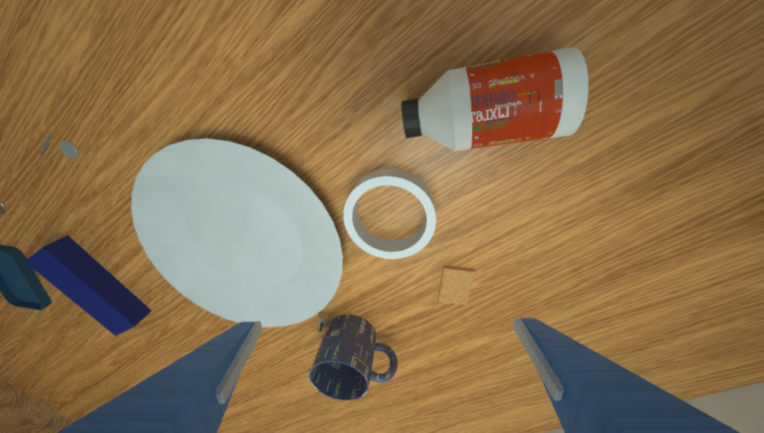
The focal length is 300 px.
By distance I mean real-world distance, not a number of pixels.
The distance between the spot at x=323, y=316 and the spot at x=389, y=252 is 6.0 inches.
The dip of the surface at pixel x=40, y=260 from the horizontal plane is 0 deg.
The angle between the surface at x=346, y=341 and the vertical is 2 deg.
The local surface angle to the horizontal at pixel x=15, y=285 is 0 deg.
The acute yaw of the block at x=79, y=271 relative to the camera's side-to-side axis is 59 deg.
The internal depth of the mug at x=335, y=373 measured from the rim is 2.8 inches.
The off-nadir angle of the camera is 28 deg.
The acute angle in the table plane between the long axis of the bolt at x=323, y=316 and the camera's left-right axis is 74 deg.
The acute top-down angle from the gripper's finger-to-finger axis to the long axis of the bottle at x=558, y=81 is 9 deg.
